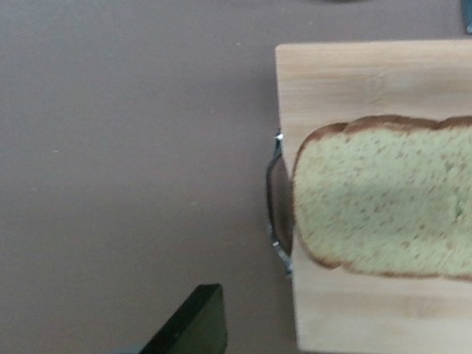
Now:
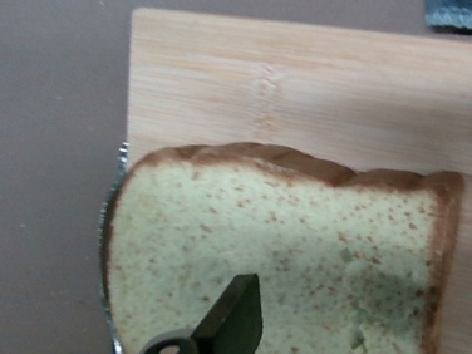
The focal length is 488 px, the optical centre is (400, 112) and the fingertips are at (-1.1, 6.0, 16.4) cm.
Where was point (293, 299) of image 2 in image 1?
[418, 198]
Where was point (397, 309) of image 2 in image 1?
out of view
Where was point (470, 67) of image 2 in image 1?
out of view
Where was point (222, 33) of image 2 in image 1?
[342, 53]
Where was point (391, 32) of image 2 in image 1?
[443, 37]
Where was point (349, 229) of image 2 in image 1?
[447, 151]
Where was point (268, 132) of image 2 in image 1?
[379, 108]
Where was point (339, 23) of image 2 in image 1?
[413, 37]
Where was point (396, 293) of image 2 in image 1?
out of view
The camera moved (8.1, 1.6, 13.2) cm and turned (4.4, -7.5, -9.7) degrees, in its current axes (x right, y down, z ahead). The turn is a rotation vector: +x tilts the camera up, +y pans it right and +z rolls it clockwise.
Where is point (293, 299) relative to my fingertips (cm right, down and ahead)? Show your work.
Same point in image 1: (418, 198)
Lens distortion: small
With the camera's turn undone = (418, 198) rotated by (-4.4, 7.5, 9.7) degrees = (465, 246)
Parallax in x = 465 − 293 = 172 px
Pixels from centre = 465 − 400 = 65 px
Depth = (focal length × move right − pixels from centre × move ahead) ÷ parallax = (488 × 8.1 − 65 × 13.2) ÷ 172 = (3952.8 − 858) ÷ 172 = 3094.8 ÷ 172 = 18.0 cm
Right of the camera = (x − centre x) × depth ÷ focal length = (293 − 400) × 18.0 ÷ 488 = -3.9 cm
Down from the camera = (y − centre y) × depth ÷ focal length = (299 − 112) × 18.0 ÷ 488 = 6.9 cm
Offset = (right, down, depth) − fingertips = (-3.9, 6.9, 18.0) − (-1.1, 6.0, 16.4) = (-2.8, 0.9, 1.6) cm
Would closing now pinch that exact spot? no
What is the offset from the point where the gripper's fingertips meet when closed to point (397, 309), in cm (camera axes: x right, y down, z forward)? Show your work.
Same point in image 1: out of view, so can't triangulate
Estimated depth ≈ 17.1 cm
Right of the camera = (x − centre x) × depth ÷ focal length = (397 − 400) × 17.1 ÷ 488 = -0.1 cm
Down from the camera = (y − centre y) × depth ÷ focal length = (309 − 112) × 17.1 ÷ 488 = 6.9 cm
Offset = (right, down, depth) − fingertips = (-0.1, 6.9, 17.1) − (-1.1, 6.0, 16.4) = (1.0, 0.9, 0.7) cm
Would closing now pinch that exact spot? maybe
